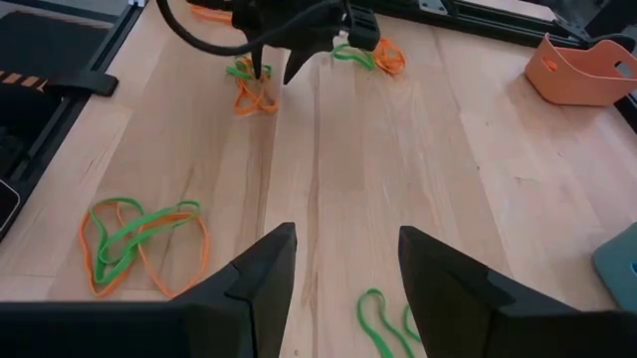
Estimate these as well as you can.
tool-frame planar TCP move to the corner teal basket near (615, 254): 267 mm right and 116 mm down
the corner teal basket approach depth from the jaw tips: 163 mm
